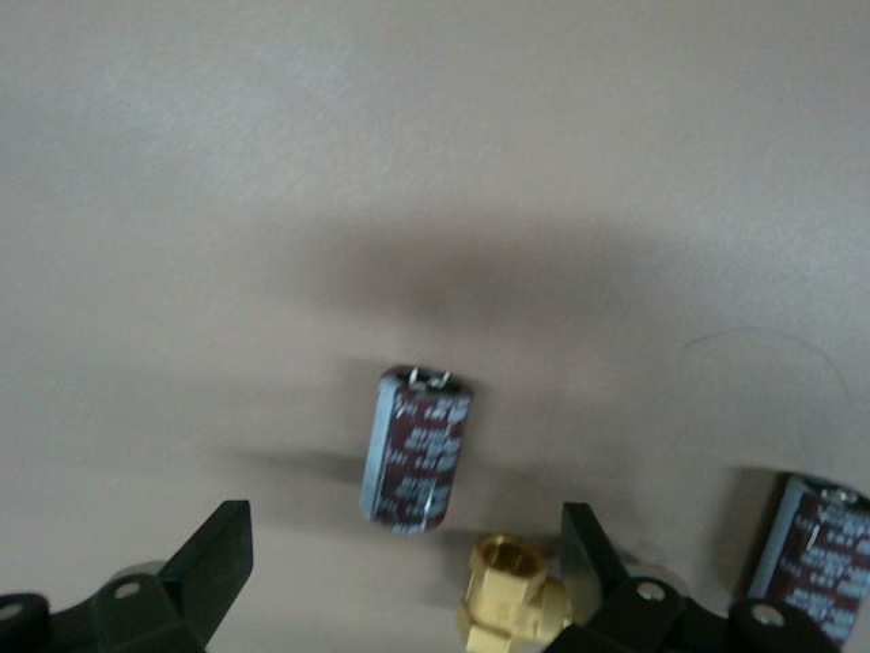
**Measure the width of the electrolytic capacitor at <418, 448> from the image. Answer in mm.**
28

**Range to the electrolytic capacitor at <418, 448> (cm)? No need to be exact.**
16

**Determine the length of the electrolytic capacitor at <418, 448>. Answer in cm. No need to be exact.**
5

